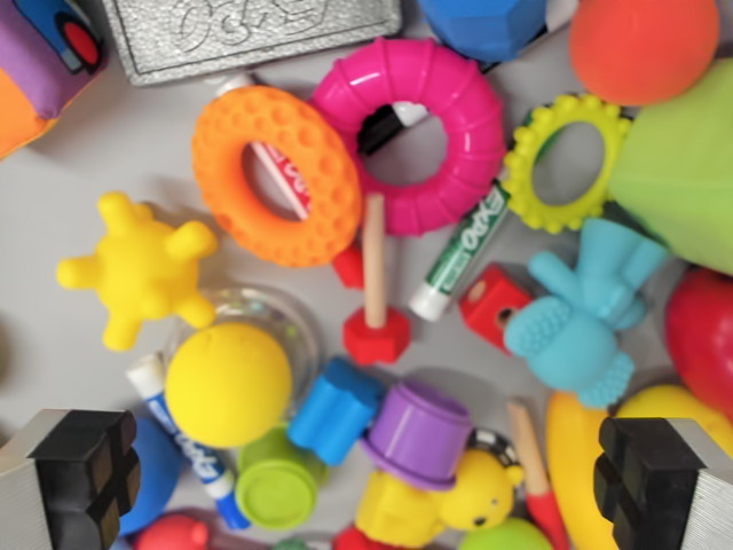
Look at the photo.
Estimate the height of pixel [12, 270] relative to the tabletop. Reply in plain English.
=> Measured up from the tabletop, pixel [12, 270] is at 0.000 m.
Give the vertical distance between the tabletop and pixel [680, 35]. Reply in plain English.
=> Relative to the tabletop, the height of pixel [680, 35] is 0.047 m.
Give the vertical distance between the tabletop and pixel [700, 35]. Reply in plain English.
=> Pixel [700, 35] is 0.045 m above the tabletop.
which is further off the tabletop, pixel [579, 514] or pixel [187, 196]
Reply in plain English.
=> The one that's higher is pixel [579, 514].
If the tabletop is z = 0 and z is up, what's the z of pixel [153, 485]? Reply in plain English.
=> Relative to the tabletop, the height of pixel [153, 485] is 0.043 m.
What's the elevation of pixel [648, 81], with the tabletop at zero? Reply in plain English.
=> Measured up from the tabletop, pixel [648, 81] is at 0.041 m.
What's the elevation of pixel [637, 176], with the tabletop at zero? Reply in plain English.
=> Pixel [637, 176] is 0.033 m above the tabletop.
